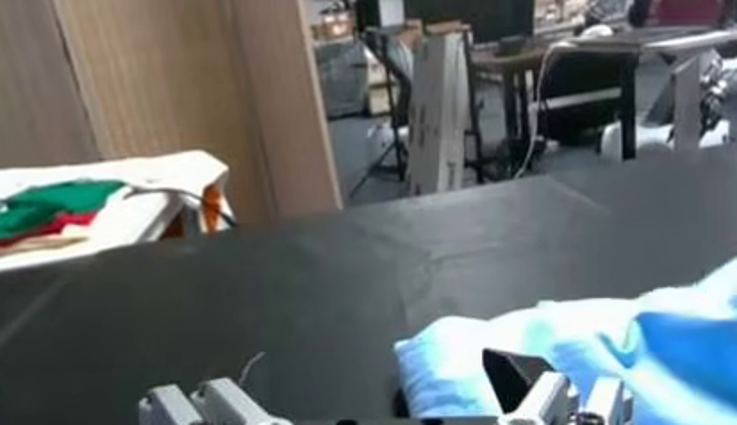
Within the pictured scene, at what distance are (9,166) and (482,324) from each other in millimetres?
1923

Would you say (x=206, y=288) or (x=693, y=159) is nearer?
(x=206, y=288)

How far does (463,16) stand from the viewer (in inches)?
85.22

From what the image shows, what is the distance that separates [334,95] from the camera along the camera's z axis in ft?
19.282

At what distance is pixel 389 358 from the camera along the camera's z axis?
1.169 ft

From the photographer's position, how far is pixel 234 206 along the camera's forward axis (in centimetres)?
196.1

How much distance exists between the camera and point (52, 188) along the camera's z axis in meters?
0.806

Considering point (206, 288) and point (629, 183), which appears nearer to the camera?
point (206, 288)

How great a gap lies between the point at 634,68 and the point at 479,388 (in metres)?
2.383

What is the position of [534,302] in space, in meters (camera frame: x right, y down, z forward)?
(0.111, 0.060, 0.393)

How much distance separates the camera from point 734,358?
23.3 centimetres

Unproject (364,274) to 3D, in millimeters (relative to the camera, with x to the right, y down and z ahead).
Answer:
(-3, 50, 476)

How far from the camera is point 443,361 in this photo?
0.913ft

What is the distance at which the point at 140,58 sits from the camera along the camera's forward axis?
1.674 metres

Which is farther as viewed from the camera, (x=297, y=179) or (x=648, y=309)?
(x=297, y=179)

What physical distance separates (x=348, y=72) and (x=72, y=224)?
16.951ft

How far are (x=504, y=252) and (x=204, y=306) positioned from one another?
244 millimetres

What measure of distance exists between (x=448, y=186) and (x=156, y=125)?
4.471 feet

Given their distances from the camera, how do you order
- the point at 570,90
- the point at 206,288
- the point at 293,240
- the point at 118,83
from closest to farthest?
1. the point at 206,288
2. the point at 293,240
3. the point at 118,83
4. the point at 570,90

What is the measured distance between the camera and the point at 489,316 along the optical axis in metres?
0.384

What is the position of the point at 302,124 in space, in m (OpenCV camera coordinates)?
(-0.181, -0.239, 1.596)

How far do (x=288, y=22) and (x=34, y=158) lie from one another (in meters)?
0.919

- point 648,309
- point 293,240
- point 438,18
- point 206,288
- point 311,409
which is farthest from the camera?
point 438,18
